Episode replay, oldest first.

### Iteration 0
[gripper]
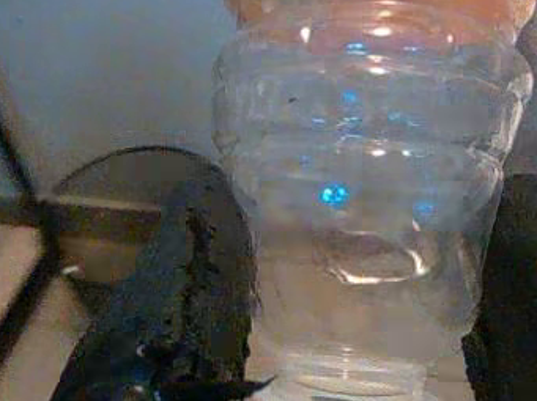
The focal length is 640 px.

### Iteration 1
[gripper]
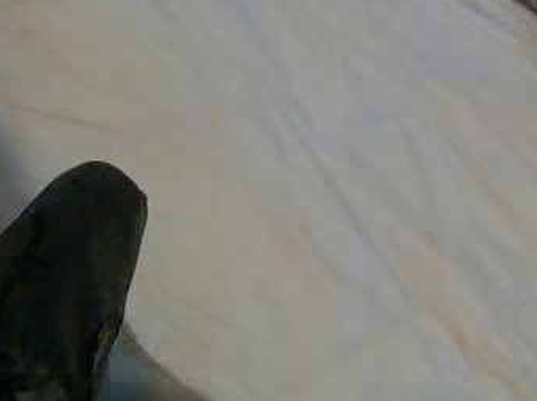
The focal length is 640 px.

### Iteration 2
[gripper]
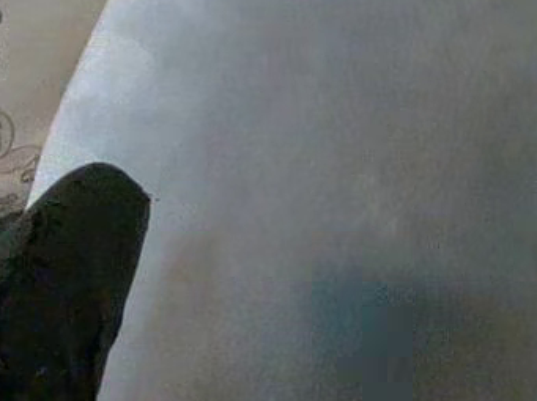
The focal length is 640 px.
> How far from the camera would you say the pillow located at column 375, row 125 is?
5.9 in.
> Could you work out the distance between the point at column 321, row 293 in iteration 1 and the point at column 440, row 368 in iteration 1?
2.2 in.
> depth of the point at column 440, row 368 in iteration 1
10.1 in.
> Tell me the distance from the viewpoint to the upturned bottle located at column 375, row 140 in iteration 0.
3.0 in.
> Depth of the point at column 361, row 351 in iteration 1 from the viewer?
10.0 in.
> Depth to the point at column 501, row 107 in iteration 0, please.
3.2 in.
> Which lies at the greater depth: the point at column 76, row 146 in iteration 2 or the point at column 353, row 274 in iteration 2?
The point at column 76, row 146 in iteration 2.
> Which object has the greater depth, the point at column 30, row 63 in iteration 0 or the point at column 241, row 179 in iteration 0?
The point at column 30, row 63 in iteration 0.
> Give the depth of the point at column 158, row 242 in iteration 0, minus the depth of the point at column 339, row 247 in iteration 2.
-2.2 in.
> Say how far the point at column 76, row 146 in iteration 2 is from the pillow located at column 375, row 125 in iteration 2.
3.3 in.
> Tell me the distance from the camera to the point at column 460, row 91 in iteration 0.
3.1 in.
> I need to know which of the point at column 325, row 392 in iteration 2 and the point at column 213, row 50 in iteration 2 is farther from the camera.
The point at column 213, row 50 in iteration 2.
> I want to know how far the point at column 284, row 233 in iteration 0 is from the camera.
3.3 in.
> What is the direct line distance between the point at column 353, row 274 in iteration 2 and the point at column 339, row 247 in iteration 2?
0.3 in.
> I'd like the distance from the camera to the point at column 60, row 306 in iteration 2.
3.0 in.
